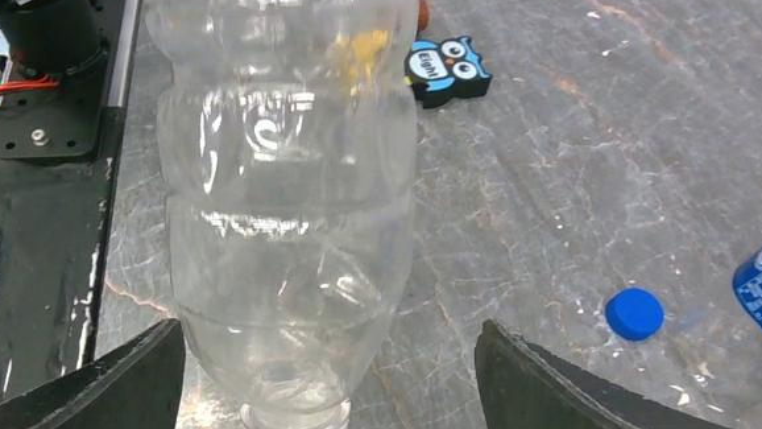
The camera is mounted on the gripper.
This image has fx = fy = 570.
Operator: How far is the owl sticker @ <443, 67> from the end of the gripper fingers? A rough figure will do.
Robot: About 0.32 metres.
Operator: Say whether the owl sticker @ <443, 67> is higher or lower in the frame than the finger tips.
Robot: Higher.
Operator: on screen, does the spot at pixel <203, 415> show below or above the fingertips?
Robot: Below.
